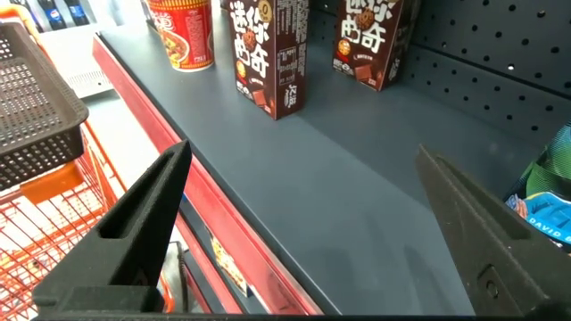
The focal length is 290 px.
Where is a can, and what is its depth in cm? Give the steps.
Location: (181, 16)
Edge pixels: (161, 36), (211, 33)
Size in pixels = √((211 − 161)² + (36 − 33)²) = 50 px
Real size ≈ 6.5 cm
Depth = focal length × real size ÷ size in pixels = 290 × 6.5 ÷ 50 = 37.7 cm
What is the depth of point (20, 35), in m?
0.541
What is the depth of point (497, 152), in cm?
29.2
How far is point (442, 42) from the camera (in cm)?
34.8
